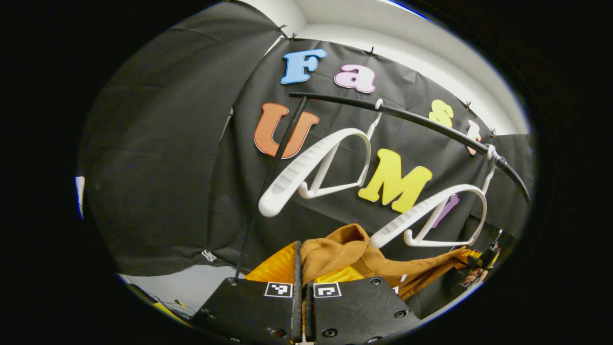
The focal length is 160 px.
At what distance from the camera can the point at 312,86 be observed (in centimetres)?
65.7

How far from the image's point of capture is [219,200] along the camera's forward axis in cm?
77.9

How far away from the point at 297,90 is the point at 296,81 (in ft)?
0.224

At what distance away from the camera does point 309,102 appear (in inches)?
26.45

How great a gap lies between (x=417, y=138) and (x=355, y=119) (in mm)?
322

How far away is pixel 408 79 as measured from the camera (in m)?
0.537

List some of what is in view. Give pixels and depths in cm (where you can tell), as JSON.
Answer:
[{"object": "brown garment", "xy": [347, 251]}, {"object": "black rail", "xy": [421, 122], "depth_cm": 17.1}]

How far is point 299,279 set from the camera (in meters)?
0.073

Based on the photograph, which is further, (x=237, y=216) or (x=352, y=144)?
(x=237, y=216)

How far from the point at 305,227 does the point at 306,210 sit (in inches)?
4.16

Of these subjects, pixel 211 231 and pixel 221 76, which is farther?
pixel 211 231

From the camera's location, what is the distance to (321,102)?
0.661m

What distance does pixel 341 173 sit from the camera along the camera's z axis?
2.168 ft

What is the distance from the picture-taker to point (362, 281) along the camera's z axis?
60 millimetres

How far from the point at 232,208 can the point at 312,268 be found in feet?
2.775

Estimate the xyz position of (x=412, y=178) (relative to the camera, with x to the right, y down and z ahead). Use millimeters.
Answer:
(488, 14, 579)

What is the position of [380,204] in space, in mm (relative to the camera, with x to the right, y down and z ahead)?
(334, 146, 622)

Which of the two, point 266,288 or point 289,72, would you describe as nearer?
point 266,288
